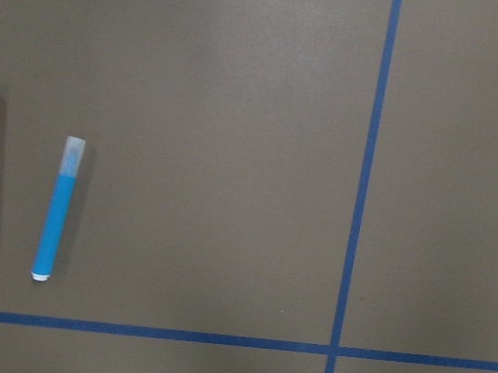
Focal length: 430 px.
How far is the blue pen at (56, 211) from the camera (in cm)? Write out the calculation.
Physical size ≈ 13.3 cm
Endpoints: (39, 281), (76, 137)
Apparent size = √((76 − 39)² + (281 − 137)²) = 149 px
Distance from the camera = focal length × physical size / apparent size = 430 × 13.3 / 149 = 38.4 cm
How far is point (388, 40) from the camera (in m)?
0.441
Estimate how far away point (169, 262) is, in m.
0.414
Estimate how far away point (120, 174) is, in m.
0.404
